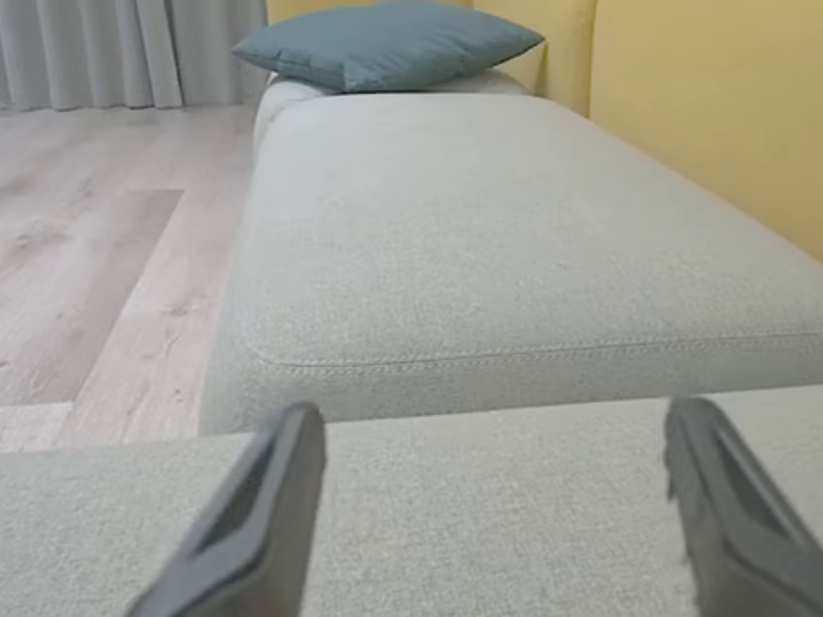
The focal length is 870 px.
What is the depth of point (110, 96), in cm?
349.8
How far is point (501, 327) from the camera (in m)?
0.654
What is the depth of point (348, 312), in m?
0.661
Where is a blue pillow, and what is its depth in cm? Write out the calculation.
Pixel: (398, 45)
Opposite edges: (246, 60), (535, 31)
Size in pixels = √((535 − 246)² + (60 − 31)²) = 290 px
Physical size ≈ 60.4 cm
Distance = focal length × physical size ÷ size in pixels = 870 × 60.4 ÷ 290 = 181.2 cm
